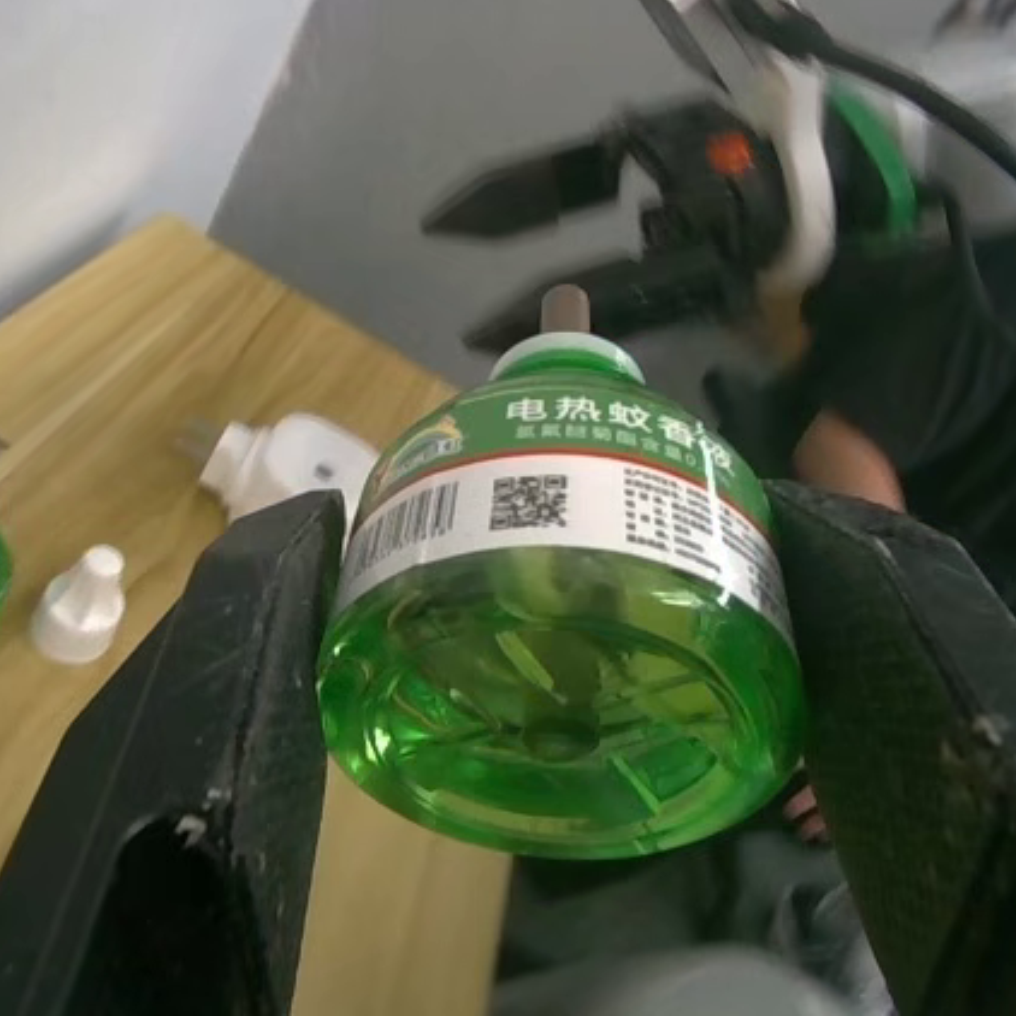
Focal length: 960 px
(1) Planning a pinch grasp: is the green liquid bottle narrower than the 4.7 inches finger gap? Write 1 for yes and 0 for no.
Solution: 1
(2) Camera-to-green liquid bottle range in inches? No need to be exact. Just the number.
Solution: 3
